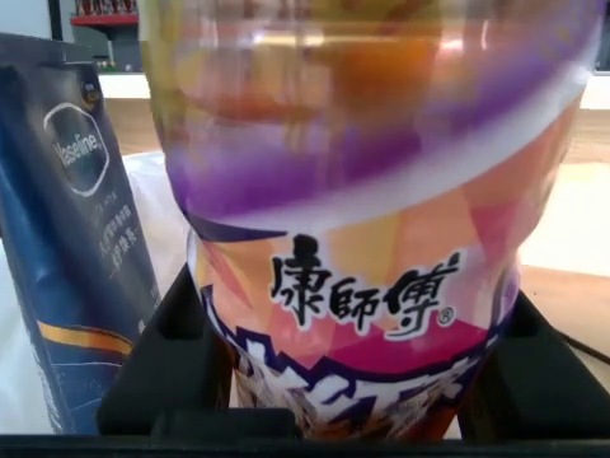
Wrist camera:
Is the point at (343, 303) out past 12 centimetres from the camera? no
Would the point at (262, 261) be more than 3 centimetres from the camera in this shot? yes
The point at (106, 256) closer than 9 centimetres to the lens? no
